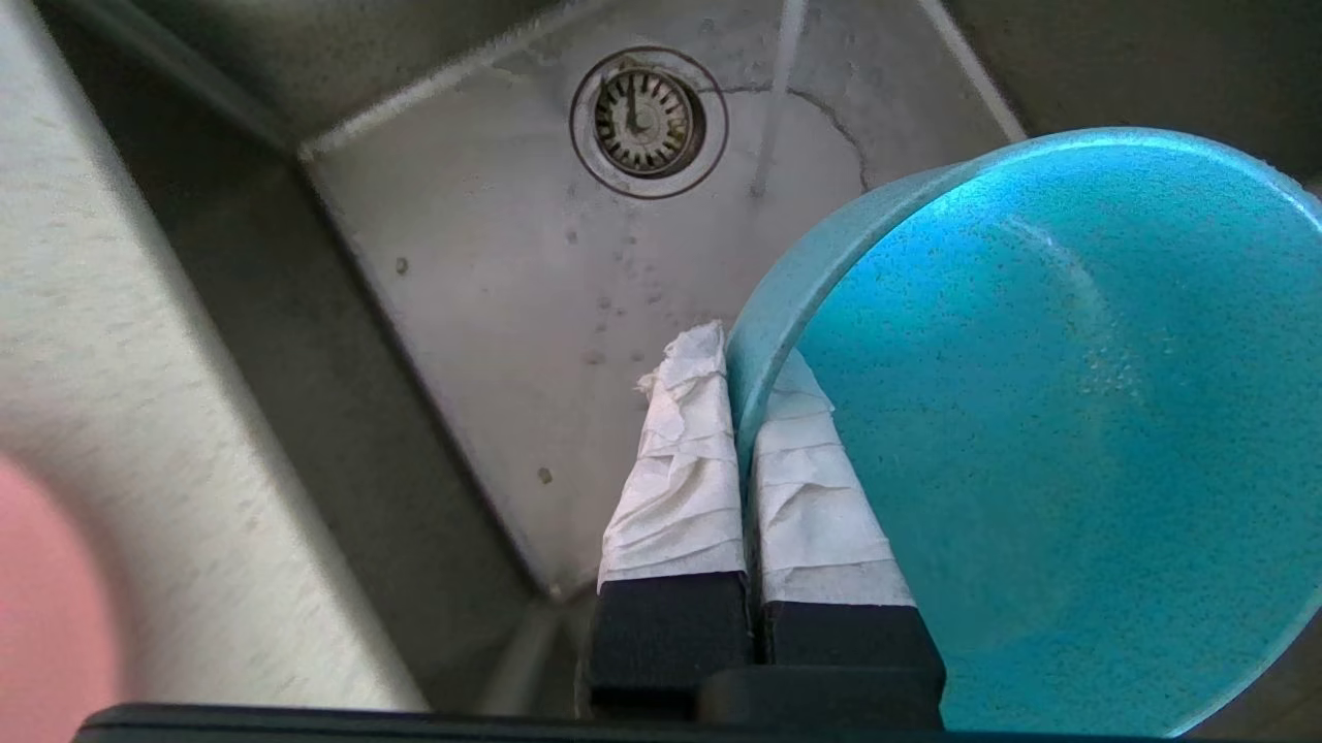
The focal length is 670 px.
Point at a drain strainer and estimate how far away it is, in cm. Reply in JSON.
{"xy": [649, 140], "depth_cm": 48.9}
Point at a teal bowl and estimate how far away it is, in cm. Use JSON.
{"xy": [1030, 362], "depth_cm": 17.5}
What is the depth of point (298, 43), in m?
0.398
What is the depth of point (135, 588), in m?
0.244
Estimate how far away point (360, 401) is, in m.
0.367
